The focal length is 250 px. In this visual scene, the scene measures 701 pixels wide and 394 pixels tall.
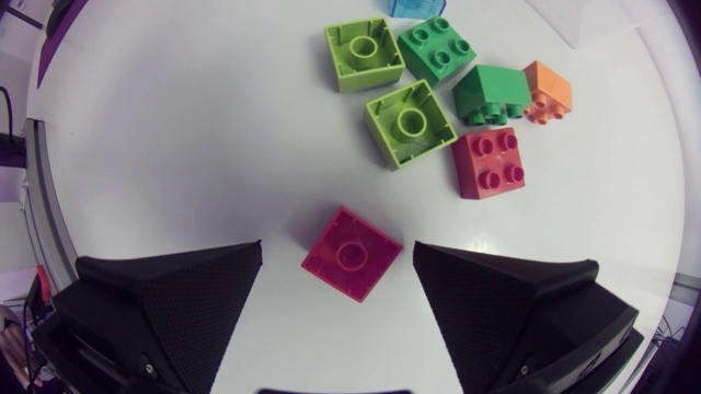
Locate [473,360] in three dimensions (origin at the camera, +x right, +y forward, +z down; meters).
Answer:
(0.040, 0.053, 0.053)

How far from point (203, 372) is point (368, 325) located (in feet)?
0.31

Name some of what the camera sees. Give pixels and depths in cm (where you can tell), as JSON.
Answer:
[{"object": "red brick", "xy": [490, 163], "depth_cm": 10.5}, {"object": "orange brick", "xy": [547, 90]}, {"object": "magenta-red brick", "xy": [351, 254], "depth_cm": 10.5}]

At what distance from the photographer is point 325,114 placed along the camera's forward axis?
0.412ft

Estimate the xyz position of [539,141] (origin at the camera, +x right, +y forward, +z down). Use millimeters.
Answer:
(128, 121, -27)

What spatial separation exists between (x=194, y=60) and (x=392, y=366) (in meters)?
0.23

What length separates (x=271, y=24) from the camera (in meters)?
0.13

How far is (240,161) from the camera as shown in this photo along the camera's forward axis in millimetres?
126

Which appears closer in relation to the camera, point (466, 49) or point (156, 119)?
point (466, 49)

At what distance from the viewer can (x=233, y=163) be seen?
0.13 metres

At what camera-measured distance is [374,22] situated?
105 mm

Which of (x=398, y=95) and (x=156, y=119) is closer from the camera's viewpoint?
(x=398, y=95)

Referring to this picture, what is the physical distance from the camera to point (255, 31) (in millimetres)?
129

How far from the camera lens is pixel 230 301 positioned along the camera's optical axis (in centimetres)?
7.5

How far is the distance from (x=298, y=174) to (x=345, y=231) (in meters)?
0.04

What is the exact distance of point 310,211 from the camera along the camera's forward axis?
12.4 centimetres

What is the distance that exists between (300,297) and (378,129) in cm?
9.4
